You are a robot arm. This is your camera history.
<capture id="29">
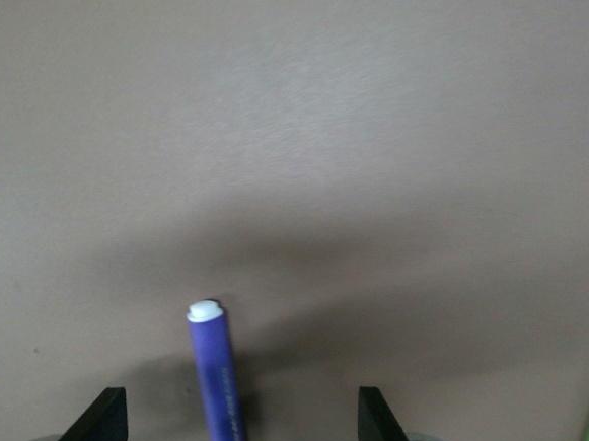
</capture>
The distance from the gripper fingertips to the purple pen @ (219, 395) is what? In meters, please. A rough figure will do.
0.01 m.
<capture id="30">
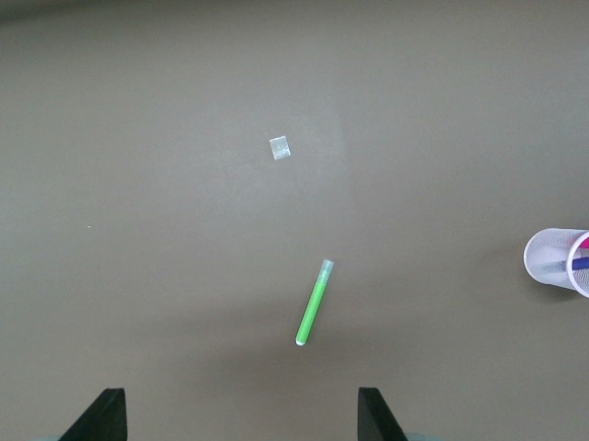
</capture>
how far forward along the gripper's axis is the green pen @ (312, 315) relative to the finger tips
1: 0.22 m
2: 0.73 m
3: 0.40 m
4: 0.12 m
3
